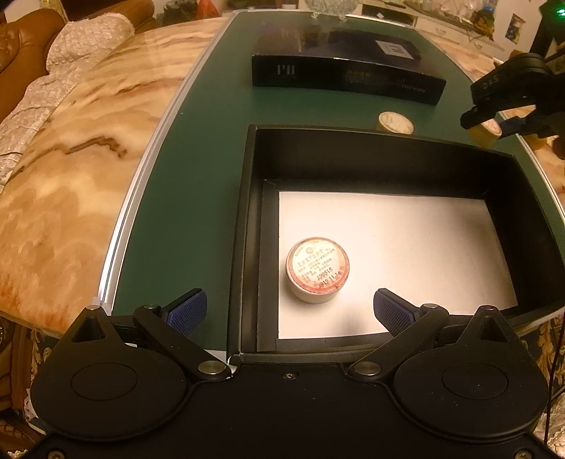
the black open box located at [247, 219] distance to camera	14.2 centimeters
camera range to the point at [82, 167]	25.8 centimeters
the tin located at [489, 132] observed depth	20.0 centimeters
more distant: the point at [387, 135] or the point at [319, 436]	the point at [387, 135]
